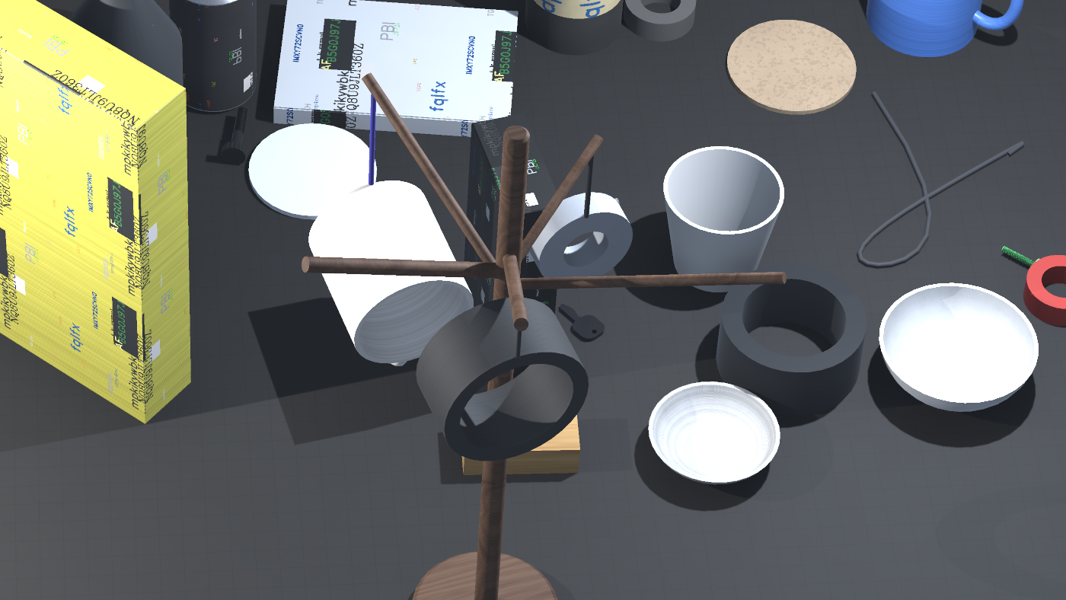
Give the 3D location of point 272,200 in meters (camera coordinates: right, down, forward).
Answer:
(-0.196, -0.075, 3.184)

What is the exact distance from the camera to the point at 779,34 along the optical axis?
333.0 centimetres

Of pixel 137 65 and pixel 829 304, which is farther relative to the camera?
pixel 829 304

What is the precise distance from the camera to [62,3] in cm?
332.0

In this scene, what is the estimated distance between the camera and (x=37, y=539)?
9.716 ft

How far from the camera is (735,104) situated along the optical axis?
3.282 metres

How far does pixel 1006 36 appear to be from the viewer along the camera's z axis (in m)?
3.348

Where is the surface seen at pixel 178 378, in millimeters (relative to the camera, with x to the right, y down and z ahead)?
(-255, 56, 3044)

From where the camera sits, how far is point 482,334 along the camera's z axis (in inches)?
102.27

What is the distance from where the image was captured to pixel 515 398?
2.671 metres

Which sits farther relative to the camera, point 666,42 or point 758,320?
point 666,42

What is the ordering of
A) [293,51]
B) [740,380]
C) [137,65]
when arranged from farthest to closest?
[293,51] → [740,380] → [137,65]

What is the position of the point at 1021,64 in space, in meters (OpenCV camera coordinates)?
(0.384, -0.185, 3.327)

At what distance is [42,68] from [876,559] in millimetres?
680

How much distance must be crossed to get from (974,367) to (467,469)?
0.388 metres

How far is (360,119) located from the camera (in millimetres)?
3237

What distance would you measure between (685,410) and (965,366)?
215mm

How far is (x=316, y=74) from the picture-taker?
3.257 m

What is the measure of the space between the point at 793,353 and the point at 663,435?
5.31 inches

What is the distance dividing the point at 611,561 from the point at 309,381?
26.9 centimetres

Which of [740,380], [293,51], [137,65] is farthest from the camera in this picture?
[293,51]

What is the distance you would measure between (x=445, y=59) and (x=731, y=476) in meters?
0.453
